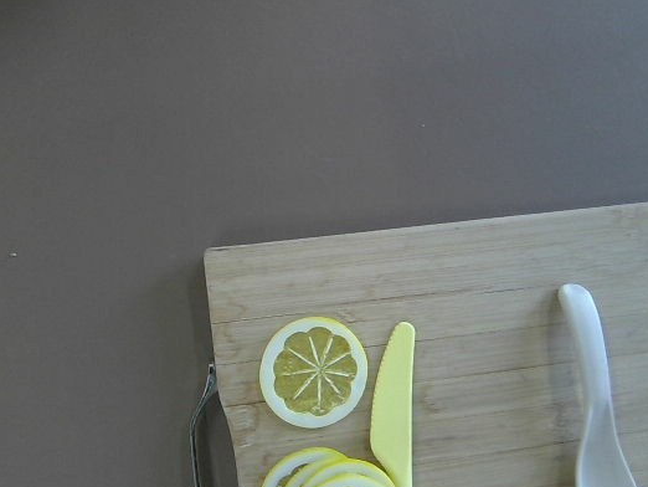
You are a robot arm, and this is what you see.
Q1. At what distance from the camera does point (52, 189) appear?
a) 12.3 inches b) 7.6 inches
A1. a

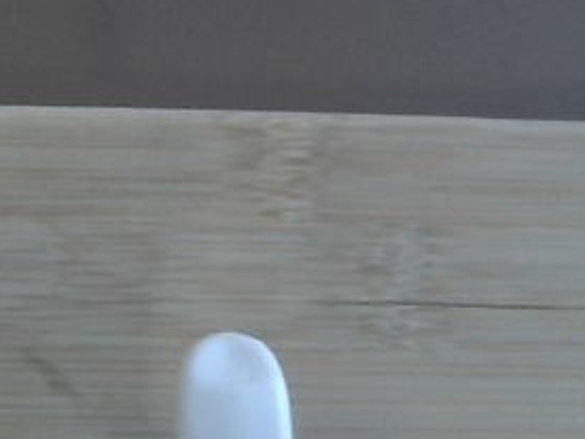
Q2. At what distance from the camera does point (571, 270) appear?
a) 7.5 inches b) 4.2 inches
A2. a

